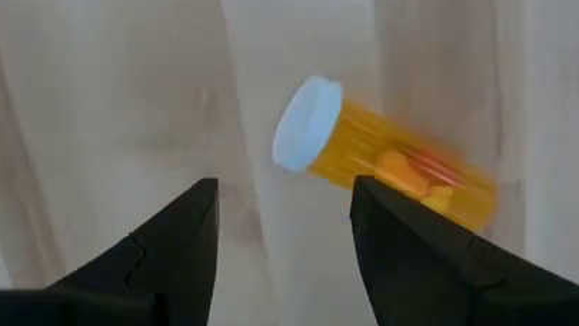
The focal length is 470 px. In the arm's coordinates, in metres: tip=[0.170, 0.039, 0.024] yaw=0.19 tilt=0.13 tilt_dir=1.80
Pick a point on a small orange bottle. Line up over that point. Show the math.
Small orange bottle: pixel (395, 168)
Going straight down, the gripper lands at: (278, 155)
Offset right in the picture ~ 0.036 m
Offset up in the picture ~ -0.004 m
Picture right, in the arm's axes = (cos(yaw), sin(yaw)) = (cos(0.19), sin(0.19)) = (0.982, 0.189)
Picture up, in the arm's axes = (-sin(yaw), cos(yaw)) = (-0.189, 0.982)
Move = offset right * picture right + offset up * picture up = 0.036 * (0.982, 0.189) + (-0.004) * (-0.189, 0.982) = (0.036, 0.003) m
New position = tip + move = (0.170, 0.039) + (0.036, 0.003) = (0.206, 0.042) m
Distance to move = sqrt(0.036**2 + 0.003**2) = 0.036 m
Lined up before the move (within 0.02 m)? 0.036 >= 0.02, so no
